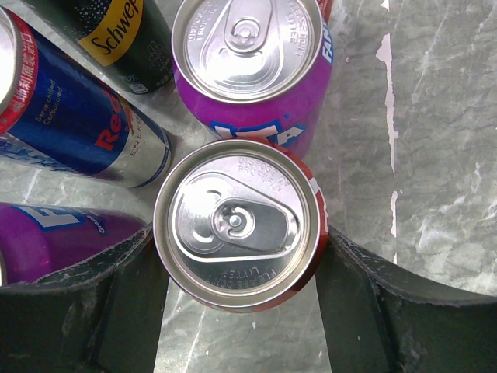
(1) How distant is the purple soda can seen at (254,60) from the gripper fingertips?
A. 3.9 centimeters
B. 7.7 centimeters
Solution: B
